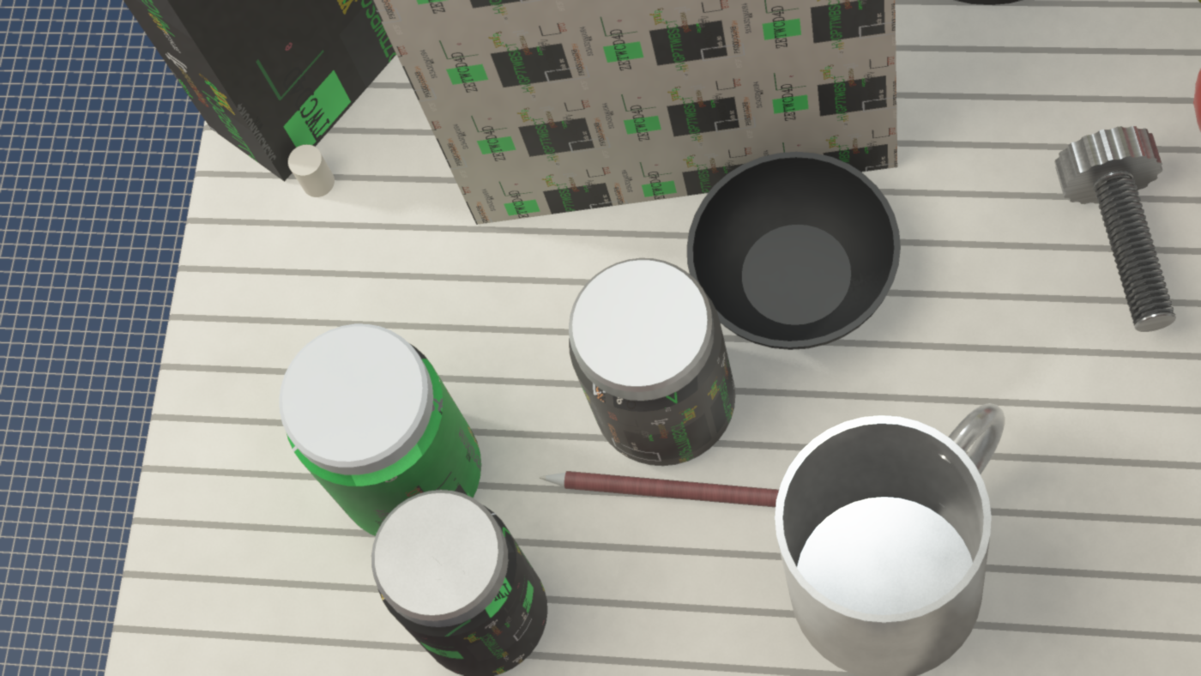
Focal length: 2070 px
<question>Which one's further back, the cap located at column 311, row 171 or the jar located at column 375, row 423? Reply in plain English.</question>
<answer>Depth comparison of the cap located at column 311, row 171 and the jar located at column 375, row 423: the farther is the cap.</answer>
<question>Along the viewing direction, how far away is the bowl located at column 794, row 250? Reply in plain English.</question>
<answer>From the look of it, the bowl located at column 794, row 250 is 1020 mm from the camera.</answer>
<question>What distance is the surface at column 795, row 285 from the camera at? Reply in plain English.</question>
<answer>The depth of the surface at column 795, row 285 is 1013 mm.</answer>
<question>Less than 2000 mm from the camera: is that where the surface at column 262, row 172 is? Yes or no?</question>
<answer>Yes</answer>
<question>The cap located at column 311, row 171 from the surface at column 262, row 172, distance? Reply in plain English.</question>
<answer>A straight line from the cap located at column 311, row 171 to the surface at column 262, row 172 would be 46 mm long.</answer>
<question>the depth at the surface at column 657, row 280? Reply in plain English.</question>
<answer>The z-distance from the camera to the surface at column 657, row 280 is 915 mm.</answer>
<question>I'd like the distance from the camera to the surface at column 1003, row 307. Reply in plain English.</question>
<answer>The estimated depth of the surface at column 1003, row 307 from the camera is 998 mm.</answer>
